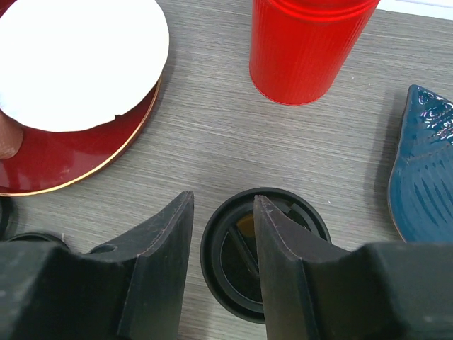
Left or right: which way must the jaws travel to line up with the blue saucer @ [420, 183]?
right
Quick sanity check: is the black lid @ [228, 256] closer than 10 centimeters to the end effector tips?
yes
